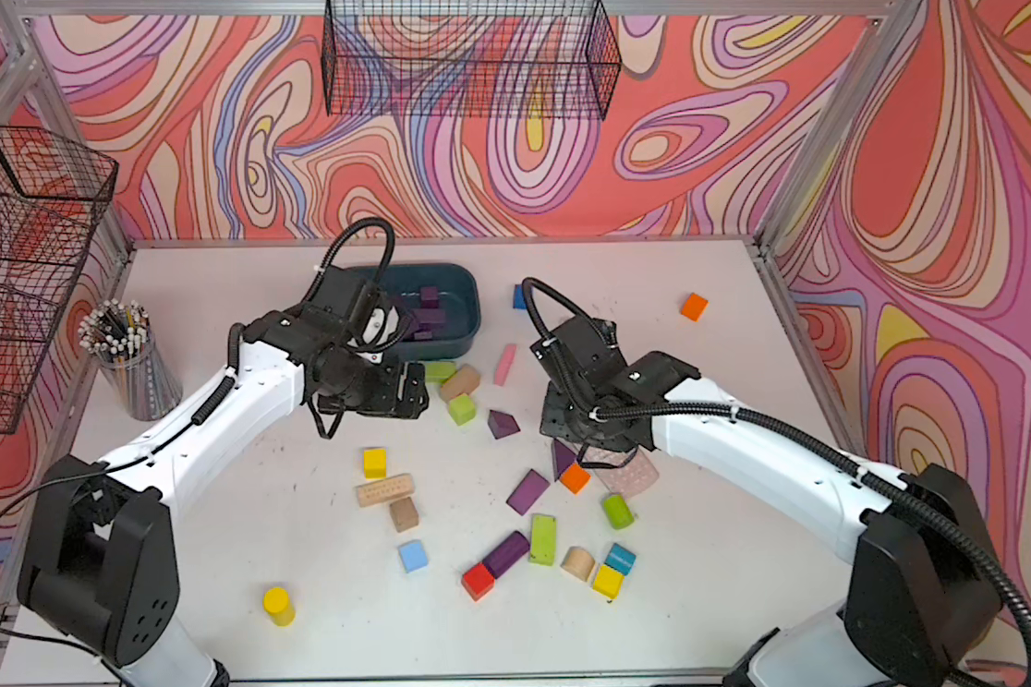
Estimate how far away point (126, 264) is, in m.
1.228
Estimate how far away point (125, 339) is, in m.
0.871
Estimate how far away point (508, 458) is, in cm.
96.4
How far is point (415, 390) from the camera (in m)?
0.769
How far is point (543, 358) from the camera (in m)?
0.700
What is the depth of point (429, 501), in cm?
91.9
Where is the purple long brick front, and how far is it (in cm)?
(515, 545), 86.1 cm
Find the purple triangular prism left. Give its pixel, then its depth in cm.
(501, 425), 96.5 cm
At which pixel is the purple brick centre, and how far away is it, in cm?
(532, 487), 92.6 cm
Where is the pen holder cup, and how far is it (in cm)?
(119, 338), 86.8 cm
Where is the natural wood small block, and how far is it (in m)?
(405, 514), 0.884 m
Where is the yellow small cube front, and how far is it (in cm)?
(608, 582), 84.6 cm
